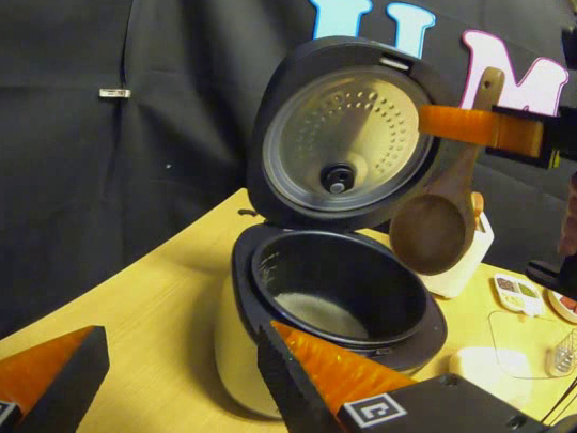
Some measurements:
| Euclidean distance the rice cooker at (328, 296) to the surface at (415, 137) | 26.8 centimeters |
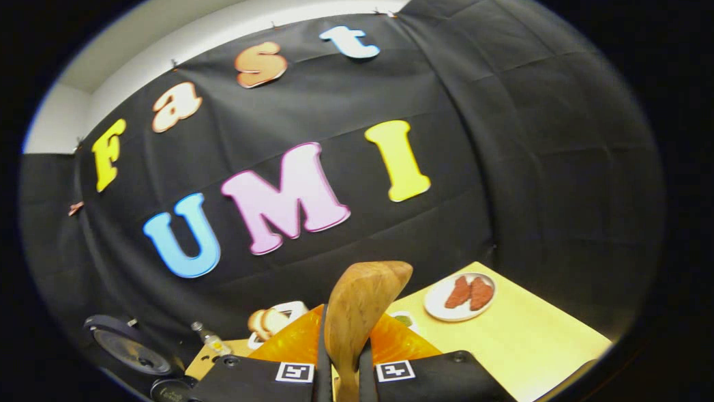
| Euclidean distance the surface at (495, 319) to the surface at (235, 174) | 91.0 centimeters |
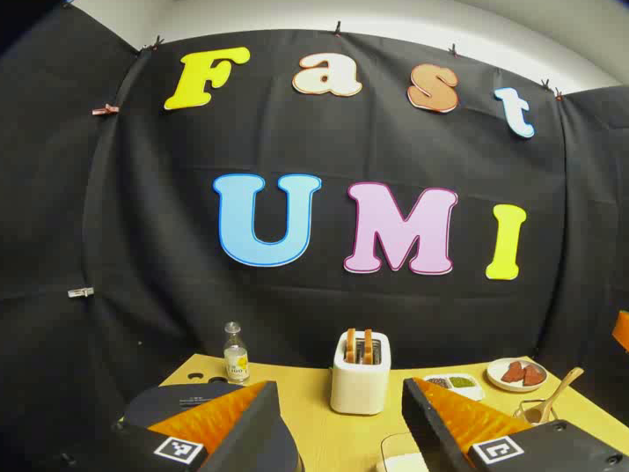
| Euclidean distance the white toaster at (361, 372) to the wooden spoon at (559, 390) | 43.6 centimeters |
